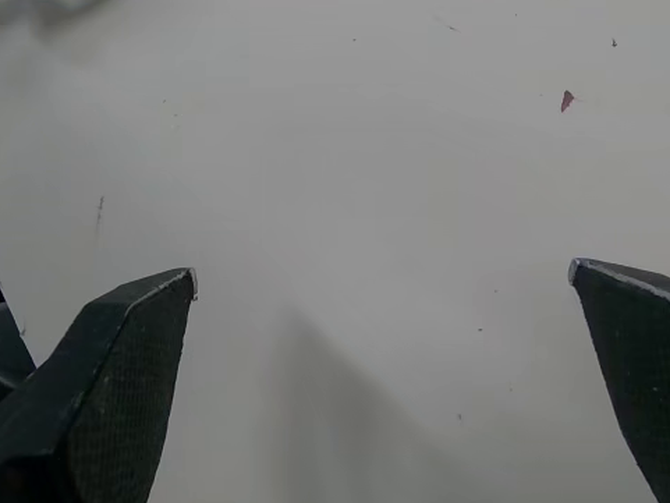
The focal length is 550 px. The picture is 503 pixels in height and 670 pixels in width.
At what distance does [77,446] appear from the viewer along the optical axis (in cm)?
6.0

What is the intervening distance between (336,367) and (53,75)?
0.666 feet

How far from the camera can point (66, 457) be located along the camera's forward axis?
0.058 m

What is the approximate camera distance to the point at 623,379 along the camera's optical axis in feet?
0.282

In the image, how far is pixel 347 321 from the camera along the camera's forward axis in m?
0.141

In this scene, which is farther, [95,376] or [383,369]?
[383,369]

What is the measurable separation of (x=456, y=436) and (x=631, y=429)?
0.042 m

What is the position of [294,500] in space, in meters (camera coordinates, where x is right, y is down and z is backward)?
(-0.010, 0.058, -0.130)

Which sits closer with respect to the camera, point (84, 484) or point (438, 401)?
point (84, 484)

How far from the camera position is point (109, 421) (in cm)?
6.7

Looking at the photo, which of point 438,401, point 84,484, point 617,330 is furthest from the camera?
point 438,401

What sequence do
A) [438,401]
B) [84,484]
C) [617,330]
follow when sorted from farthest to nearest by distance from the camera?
[438,401], [617,330], [84,484]

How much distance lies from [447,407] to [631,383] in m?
0.047

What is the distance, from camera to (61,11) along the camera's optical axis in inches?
10.40

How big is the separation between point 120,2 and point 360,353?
21.1cm

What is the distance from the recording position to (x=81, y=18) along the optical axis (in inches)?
10.10

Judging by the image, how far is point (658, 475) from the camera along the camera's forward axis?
7.8 centimetres

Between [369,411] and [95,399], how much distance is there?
79mm

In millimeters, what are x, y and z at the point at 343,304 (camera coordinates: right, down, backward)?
(2, 14, -143)

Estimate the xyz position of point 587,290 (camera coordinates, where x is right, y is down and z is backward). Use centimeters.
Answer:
(4.6, 0.7, -9.9)

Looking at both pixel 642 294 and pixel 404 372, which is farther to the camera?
pixel 404 372

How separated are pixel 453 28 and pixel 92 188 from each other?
0.457ft

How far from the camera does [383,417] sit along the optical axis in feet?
0.424
